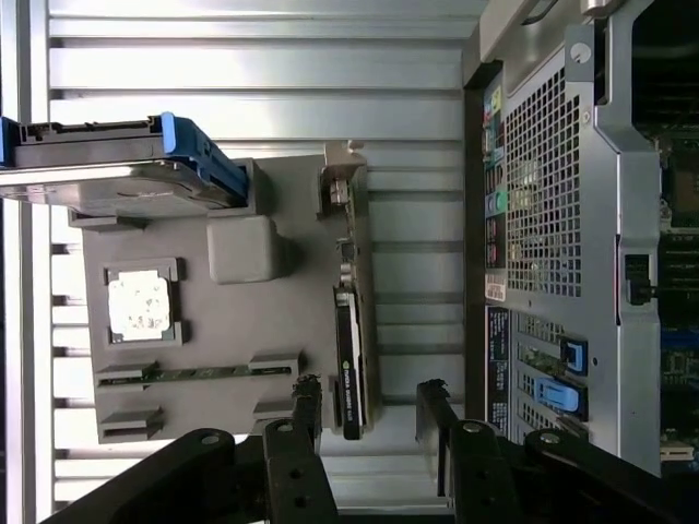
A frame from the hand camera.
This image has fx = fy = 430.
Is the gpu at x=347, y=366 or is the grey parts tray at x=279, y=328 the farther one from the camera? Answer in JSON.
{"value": "grey parts tray"}
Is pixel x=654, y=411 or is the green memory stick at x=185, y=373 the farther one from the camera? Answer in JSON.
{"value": "green memory stick at x=185, y=373"}
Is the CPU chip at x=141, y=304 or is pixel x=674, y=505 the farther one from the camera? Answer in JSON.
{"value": "CPU chip at x=141, y=304"}
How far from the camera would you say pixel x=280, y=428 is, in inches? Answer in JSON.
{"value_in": 4.3}
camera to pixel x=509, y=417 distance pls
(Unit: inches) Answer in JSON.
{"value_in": 12.4}
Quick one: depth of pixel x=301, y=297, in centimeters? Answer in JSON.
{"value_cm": 32.9}
